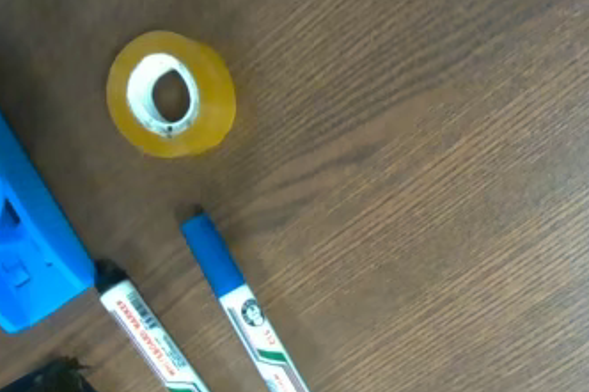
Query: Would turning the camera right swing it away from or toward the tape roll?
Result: away from
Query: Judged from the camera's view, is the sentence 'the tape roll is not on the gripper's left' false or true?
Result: false
